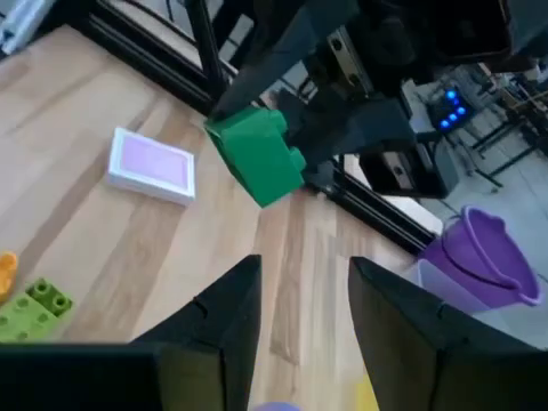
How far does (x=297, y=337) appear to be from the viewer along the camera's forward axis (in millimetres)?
400

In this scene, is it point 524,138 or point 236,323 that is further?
point 524,138

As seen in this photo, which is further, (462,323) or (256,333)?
(256,333)

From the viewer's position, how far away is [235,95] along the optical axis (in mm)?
153

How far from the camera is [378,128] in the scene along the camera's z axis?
18.1 cm

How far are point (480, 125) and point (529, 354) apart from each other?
530.0 centimetres

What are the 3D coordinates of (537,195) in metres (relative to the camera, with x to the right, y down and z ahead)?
(3.325, -0.122, 4.682)

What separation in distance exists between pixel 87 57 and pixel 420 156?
0.422 m

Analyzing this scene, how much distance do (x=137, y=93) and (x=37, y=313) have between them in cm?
31.0

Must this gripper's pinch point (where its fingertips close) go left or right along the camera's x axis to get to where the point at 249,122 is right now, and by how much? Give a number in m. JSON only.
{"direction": "left", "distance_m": 0.018}

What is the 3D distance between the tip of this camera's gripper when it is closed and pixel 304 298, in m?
0.346

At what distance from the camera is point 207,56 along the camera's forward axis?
1.543ft

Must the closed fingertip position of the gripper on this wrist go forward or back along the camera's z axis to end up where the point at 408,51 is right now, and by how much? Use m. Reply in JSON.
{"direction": "forward", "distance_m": 0.069}

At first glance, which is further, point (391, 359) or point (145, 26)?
point (145, 26)

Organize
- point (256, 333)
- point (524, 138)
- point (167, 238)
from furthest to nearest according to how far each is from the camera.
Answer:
1. point (524, 138)
2. point (167, 238)
3. point (256, 333)

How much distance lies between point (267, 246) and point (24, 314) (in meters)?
0.264

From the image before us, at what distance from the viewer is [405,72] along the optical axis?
0.614 ft

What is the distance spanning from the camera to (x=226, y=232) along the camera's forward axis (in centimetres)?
42.7

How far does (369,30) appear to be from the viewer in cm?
18.2

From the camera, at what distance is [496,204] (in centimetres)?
415.7

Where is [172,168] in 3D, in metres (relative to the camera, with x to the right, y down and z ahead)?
(-0.110, -0.040, 0.407)

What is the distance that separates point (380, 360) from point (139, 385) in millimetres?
61

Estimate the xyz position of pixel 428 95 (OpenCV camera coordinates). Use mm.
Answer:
(2057, -1463, 4944)

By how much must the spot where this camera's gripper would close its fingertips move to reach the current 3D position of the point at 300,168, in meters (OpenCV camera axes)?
(0.000, -0.033, 0.030)

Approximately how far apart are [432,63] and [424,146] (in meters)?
0.045

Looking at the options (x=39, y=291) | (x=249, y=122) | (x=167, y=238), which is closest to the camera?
(x=249, y=122)

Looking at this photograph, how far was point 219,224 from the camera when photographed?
428 millimetres
